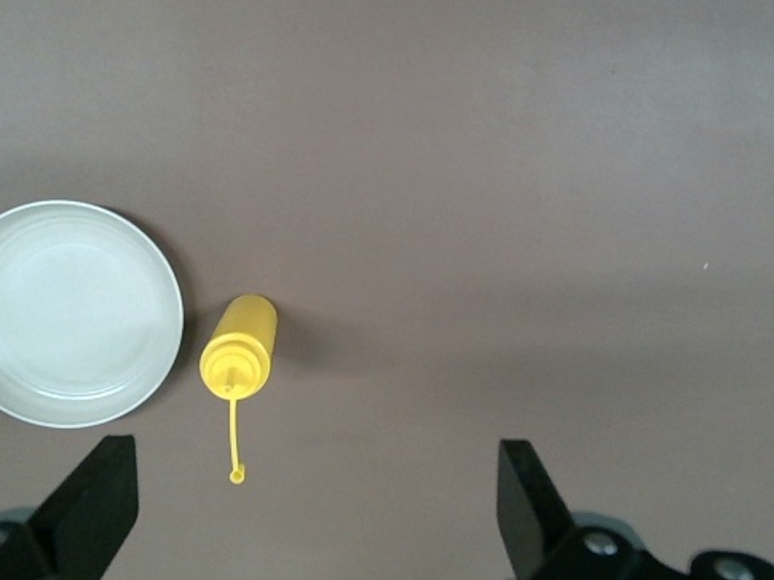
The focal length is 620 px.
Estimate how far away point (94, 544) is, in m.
0.126
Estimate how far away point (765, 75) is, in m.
0.576
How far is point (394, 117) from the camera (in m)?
0.551
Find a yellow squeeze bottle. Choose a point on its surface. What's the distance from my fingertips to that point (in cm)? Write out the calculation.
Where the fingertips would meet: at (322, 453), depth ~ 16.4 cm
Yellow squeeze bottle: at (236, 353), depth ~ 41.2 cm
Forward = object depth - fingertip depth = 41.2 - 16.4 = 24.8 cm
Right of the fingertips ~ -7.3 cm
Down from the fingertips ~ 2.4 cm
Distance = sqrt(forward**2 + right**2 + down**2) = sqrt(24.8**2 + (-7.3)**2 + 2.4**2) = 26.0 cm
